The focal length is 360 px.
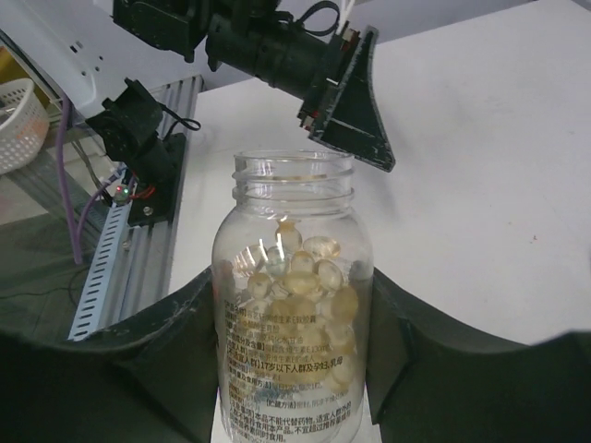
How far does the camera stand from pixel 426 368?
68 millimetres

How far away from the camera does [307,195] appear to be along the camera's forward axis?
0.328 ft

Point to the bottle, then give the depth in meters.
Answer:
[291, 368], 0.101 meters

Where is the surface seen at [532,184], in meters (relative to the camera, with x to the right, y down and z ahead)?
(0.270, -0.046, 0.408)

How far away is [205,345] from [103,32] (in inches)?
31.68

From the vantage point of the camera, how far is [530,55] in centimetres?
55.7

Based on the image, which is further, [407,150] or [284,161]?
[407,150]

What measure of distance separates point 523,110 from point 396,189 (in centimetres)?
21.9

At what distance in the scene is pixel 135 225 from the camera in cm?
51.9

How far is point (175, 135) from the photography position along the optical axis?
632 mm

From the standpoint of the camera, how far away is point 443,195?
0.428 m

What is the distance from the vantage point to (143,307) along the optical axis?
42.8 cm

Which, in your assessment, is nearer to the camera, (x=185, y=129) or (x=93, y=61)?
(x=93, y=61)

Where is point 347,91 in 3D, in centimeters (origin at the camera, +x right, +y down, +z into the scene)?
(4.3, -11.3, 30.7)

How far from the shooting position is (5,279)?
38.62 inches

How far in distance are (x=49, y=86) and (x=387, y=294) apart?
85.4 centimetres
